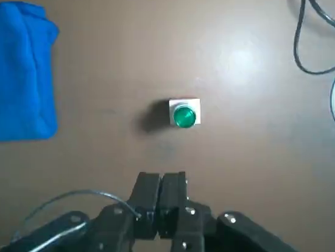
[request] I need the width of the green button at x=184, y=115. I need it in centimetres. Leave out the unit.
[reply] 2.4
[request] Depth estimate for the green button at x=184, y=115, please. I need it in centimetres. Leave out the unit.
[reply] 25.0
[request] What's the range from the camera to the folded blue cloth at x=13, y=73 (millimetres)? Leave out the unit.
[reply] 294
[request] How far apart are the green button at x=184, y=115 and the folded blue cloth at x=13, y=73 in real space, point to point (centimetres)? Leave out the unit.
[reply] 22.4
